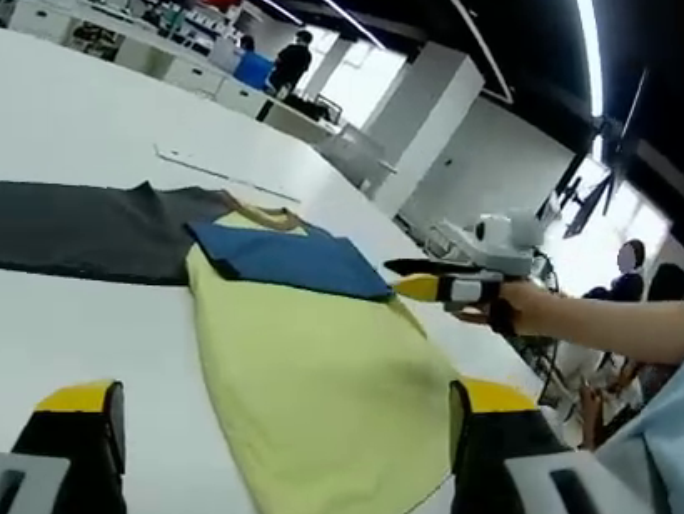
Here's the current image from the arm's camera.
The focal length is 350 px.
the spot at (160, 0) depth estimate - 3.962 m
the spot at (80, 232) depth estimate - 0.230 m
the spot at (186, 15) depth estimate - 4.162 m
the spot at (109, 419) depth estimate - 0.072 m
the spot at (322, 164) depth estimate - 1.186 m
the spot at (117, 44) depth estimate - 3.189 m
